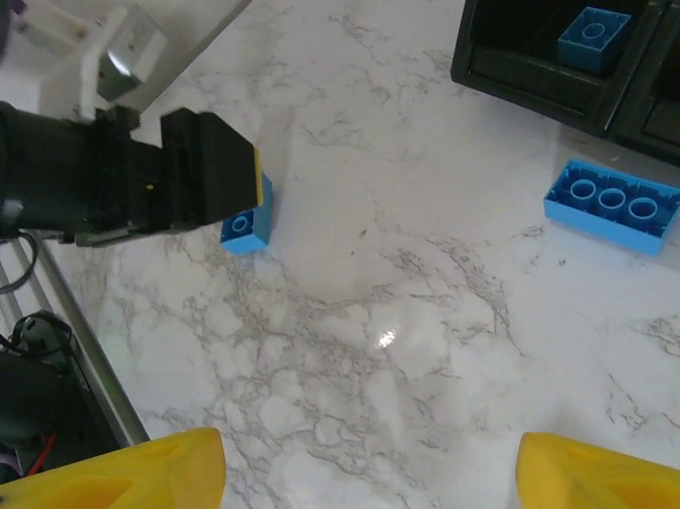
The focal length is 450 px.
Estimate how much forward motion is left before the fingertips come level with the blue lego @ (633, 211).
approx. 16.7 cm
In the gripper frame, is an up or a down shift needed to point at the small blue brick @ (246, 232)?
down
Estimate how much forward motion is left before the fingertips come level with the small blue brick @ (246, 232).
approx. 25.9 cm
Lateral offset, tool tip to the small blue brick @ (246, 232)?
left 9.6 cm
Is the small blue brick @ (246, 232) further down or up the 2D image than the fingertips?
up
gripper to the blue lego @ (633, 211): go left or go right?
right
